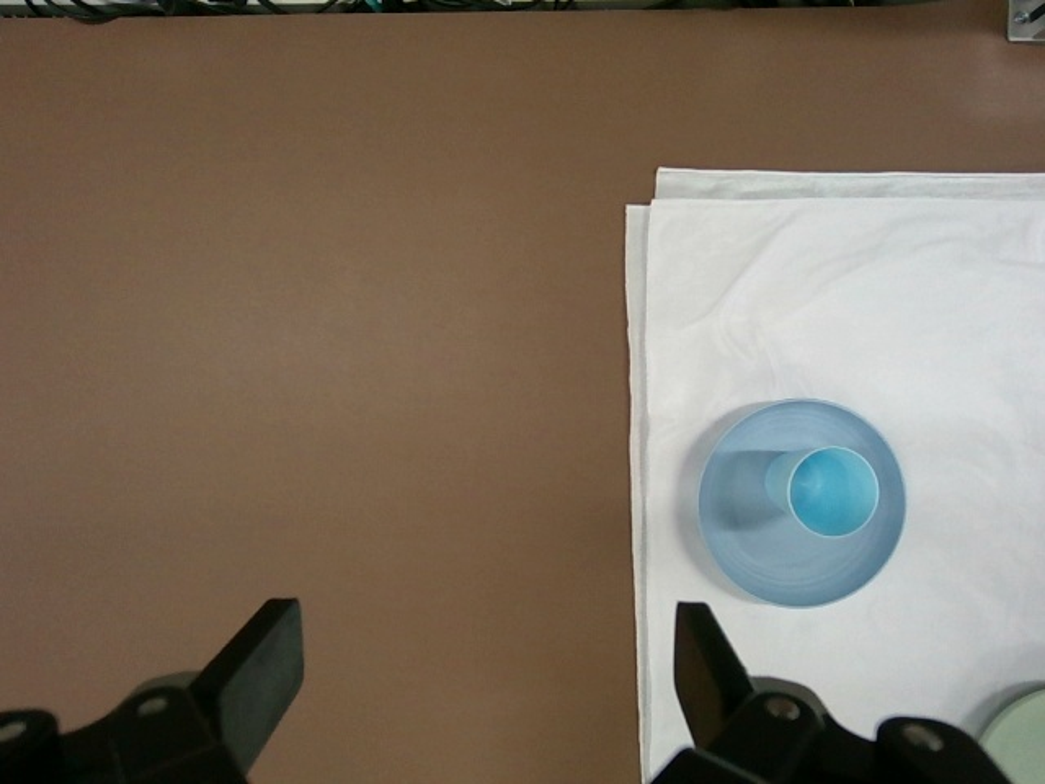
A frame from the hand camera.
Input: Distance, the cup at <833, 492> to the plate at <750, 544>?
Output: Approximately 9.2 centimetres.
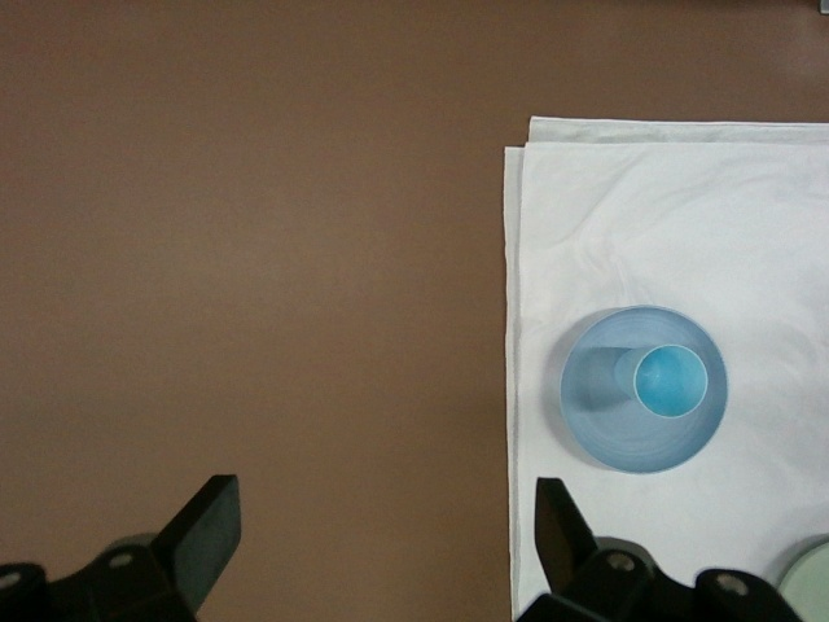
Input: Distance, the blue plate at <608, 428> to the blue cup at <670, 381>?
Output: Approximately 9.1 centimetres.
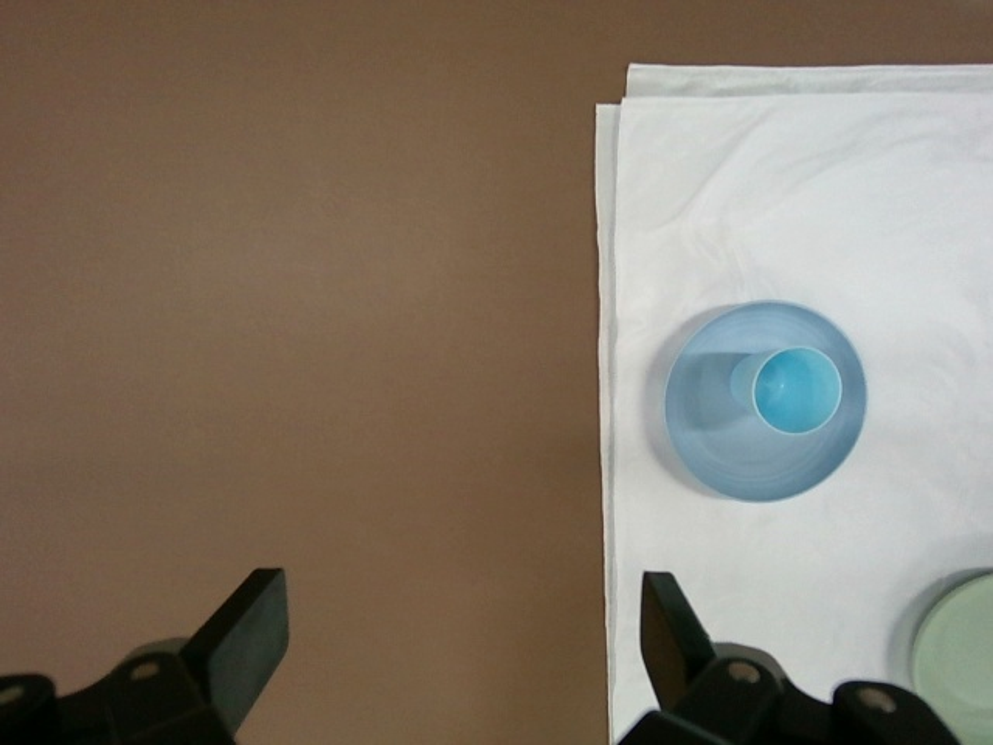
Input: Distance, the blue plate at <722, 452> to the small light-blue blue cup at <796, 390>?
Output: Approximately 9.3 centimetres.
